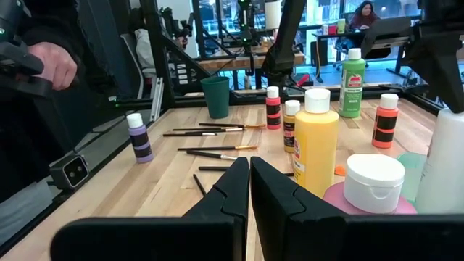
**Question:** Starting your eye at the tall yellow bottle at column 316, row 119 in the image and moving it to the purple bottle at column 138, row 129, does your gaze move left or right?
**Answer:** Left.

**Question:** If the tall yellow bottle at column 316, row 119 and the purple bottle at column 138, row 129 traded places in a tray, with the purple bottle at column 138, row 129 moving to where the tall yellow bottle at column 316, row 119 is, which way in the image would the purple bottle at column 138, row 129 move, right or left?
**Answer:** Right.

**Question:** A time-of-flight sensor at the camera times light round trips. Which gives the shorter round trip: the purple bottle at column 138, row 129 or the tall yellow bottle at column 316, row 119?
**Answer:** The tall yellow bottle.

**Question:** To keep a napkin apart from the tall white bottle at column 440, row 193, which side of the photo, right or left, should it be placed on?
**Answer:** Left.

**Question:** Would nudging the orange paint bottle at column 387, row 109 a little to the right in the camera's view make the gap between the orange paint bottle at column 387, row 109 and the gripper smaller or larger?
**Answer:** Larger.

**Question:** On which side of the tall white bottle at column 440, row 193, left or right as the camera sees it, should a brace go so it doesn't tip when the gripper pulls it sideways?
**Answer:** Left.

